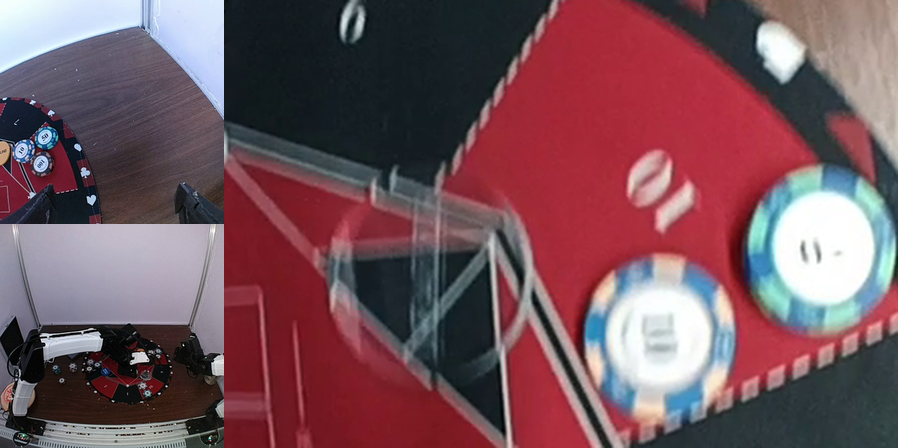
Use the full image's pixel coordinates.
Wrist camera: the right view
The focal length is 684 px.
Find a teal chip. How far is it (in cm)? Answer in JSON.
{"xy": [822, 246], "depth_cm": 17.0}
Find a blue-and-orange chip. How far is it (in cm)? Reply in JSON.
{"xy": [661, 338], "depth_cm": 17.8}
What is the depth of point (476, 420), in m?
0.189
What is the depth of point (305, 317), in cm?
19.9
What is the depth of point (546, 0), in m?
0.196
